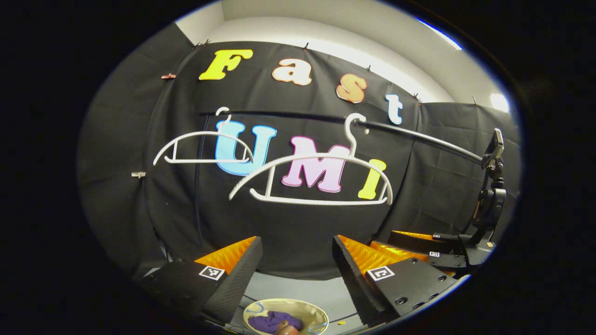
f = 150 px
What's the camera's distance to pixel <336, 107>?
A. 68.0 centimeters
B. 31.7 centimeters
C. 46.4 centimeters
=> A
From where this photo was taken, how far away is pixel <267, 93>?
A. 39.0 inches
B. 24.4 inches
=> B
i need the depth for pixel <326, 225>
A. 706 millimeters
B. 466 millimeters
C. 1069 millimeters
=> A
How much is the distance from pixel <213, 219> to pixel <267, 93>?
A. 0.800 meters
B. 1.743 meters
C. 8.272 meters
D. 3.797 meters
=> A
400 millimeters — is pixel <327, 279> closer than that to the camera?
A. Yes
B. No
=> B
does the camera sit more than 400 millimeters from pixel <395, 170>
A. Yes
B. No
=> A
